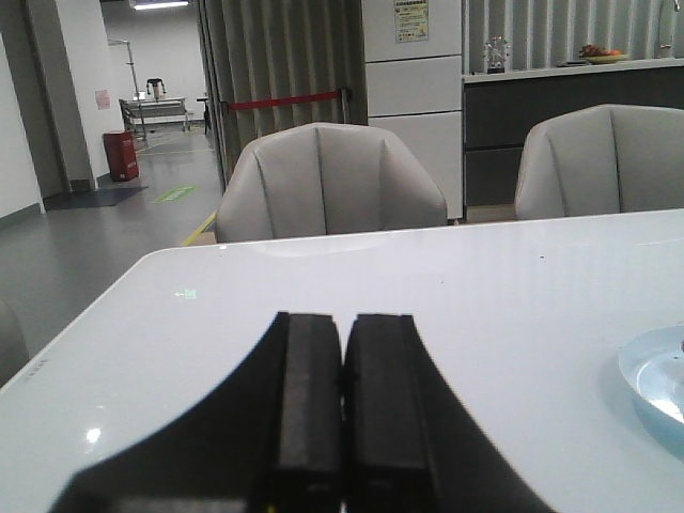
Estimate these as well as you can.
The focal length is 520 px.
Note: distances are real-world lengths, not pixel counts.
1. I'd like to know the distance between the spot at pixel column 302, row 278 and the spot at pixel column 296, row 434. Answer in a sentence.
The spot at pixel column 302, row 278 and the spot at pixel column 296, row 434 are 26.4 inches apart.
2. So how much further back is the spot at pixel column 302, row 278 than the spot at pixel column 478, row 347, then? Answer in a sentence.
The spot at pixel column 302, row 278 is more remote from the camera than the spot at pixel column 478, row 347 by 8.8 inches.
3. The spot at pixel column 255, row 294 or the spot at pixel column 296, row 434, farther from camera? Answer in a sentence.
Between the spot at pixel column 255, row 294 and the spot at pixel column 296, row 434, the more distant from the lens is the spot at pixel column 255, row 294.
4. The spot at pixel column 553, row 216 and the spot at pixel column 255, row 294: distance? Answer in a sentence.
As the crow flies, the spot at pixel column 553, row 216 to the spot at pixel column 255, row 294 is 24.9 inches.
